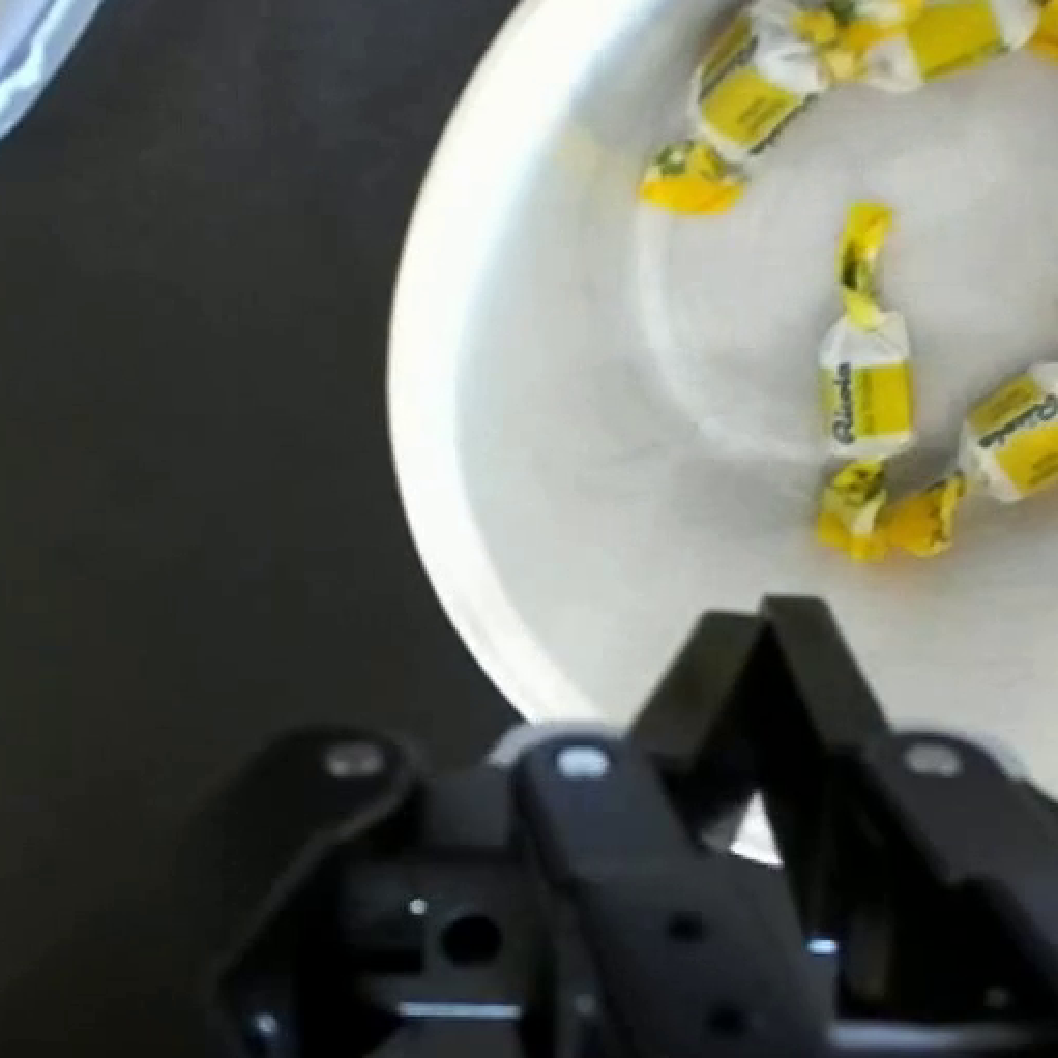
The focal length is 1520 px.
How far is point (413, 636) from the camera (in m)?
0.318
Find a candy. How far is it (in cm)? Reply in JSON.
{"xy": [760, 79], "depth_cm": 22.8}
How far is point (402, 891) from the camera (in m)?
0.109
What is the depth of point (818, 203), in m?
0.255
